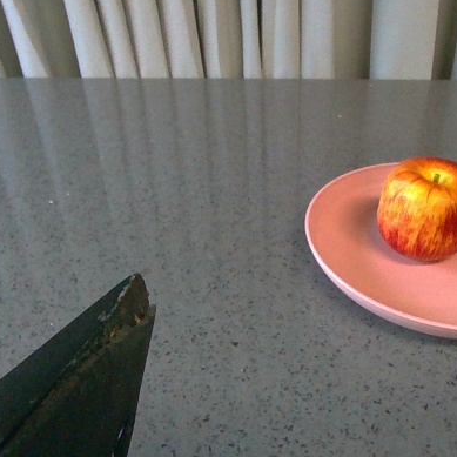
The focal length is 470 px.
(1) How much space is there between your fingertips and the apple? Report lengths in cm.
Solution: 21.5 centimetres
